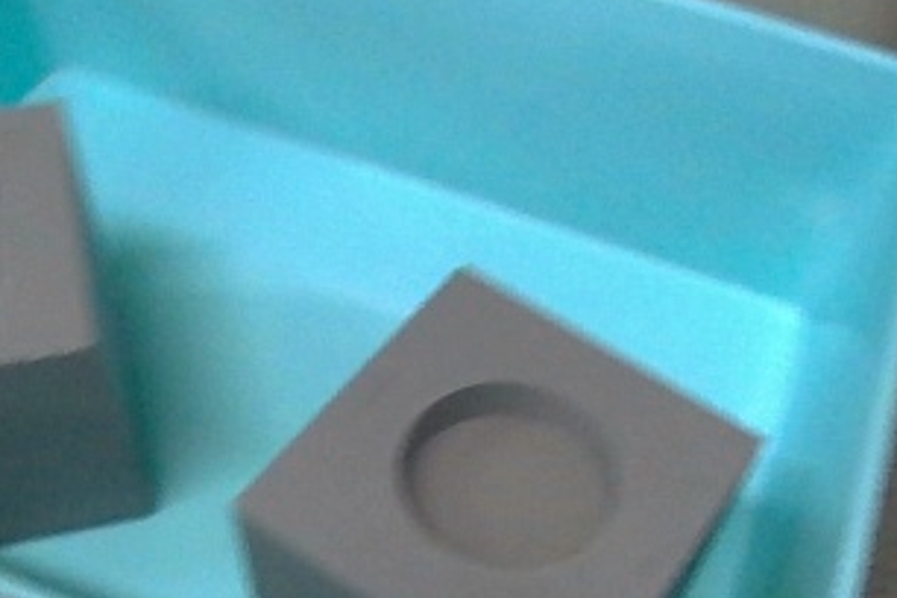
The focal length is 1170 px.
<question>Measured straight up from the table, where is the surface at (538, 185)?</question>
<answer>22 mm</answer>
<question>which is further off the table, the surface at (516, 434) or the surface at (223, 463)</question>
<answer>The surface at (516, 434)</answer>
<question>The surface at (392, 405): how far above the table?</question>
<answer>81 mm</answer>
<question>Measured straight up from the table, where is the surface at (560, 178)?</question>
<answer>28 mm</answer>
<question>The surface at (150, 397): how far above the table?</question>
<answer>0 mm</answer>
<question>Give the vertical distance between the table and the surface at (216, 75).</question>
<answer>24 mm</answer>
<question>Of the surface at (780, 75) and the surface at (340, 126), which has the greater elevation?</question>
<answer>The surface at (780, 75)</answer>
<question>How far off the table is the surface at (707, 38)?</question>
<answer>93 mm</answer>
